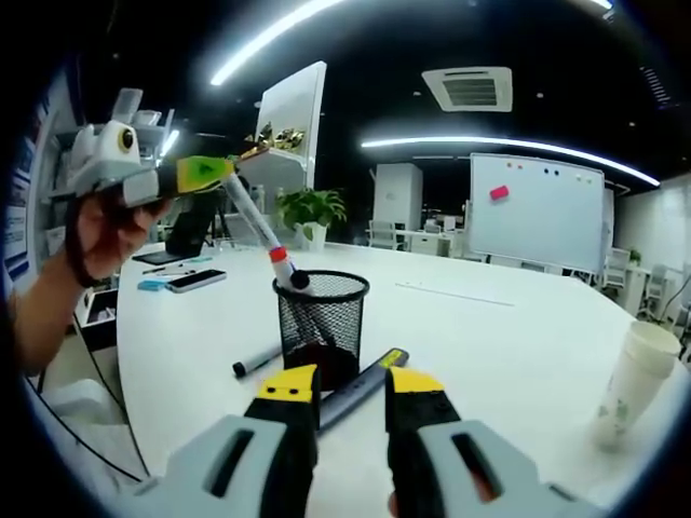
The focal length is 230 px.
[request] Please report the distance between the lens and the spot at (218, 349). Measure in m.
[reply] 0.23
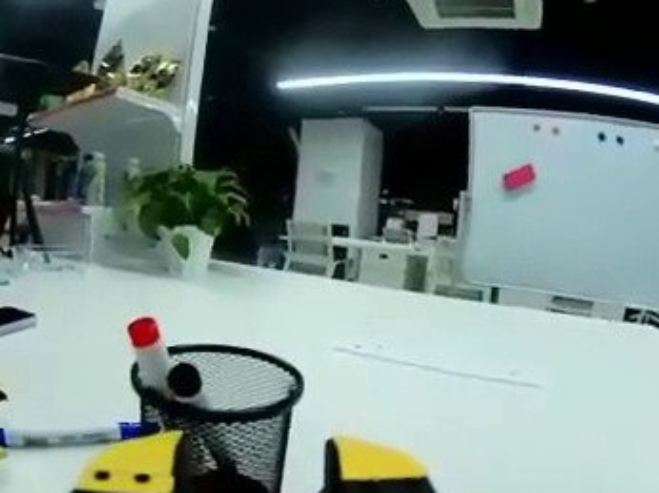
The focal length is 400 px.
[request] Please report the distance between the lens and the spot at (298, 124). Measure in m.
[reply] 6.06
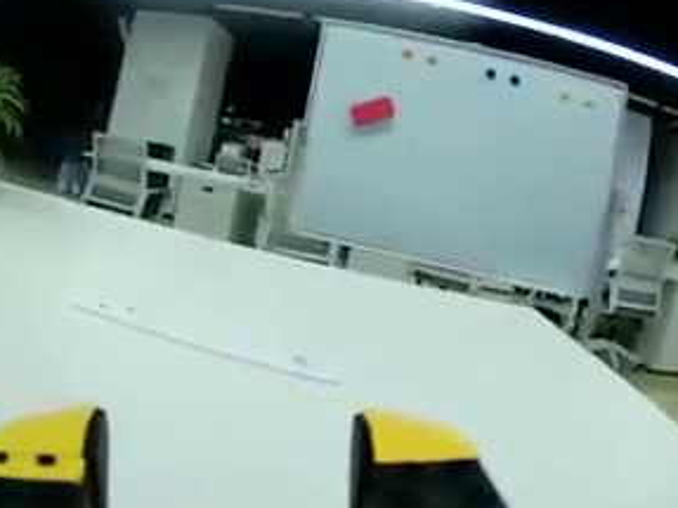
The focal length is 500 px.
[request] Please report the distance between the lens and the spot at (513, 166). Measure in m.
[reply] 1.25
